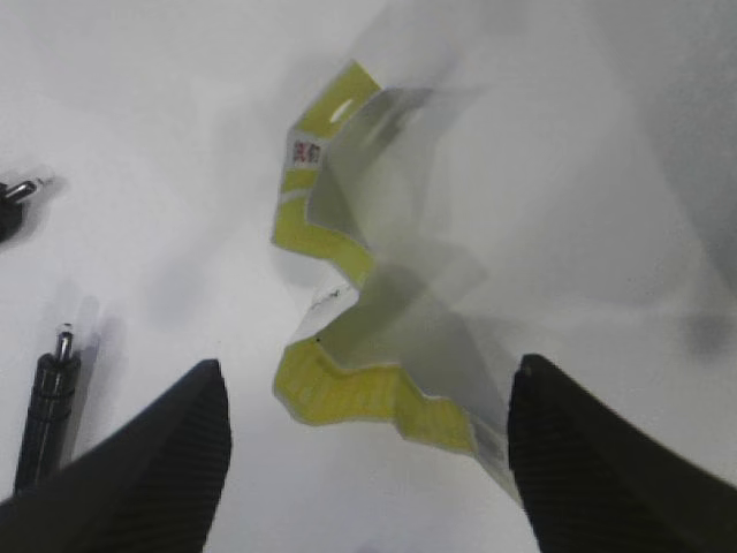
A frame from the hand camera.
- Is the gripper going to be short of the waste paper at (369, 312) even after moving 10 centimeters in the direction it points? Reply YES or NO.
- NO.
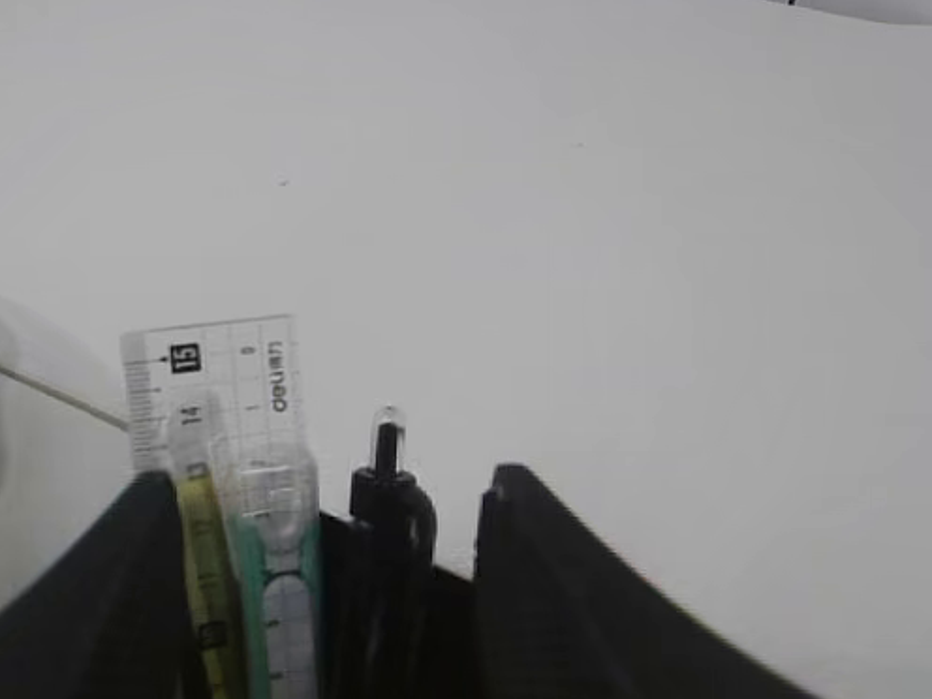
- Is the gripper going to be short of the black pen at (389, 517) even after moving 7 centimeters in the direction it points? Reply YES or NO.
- NO.
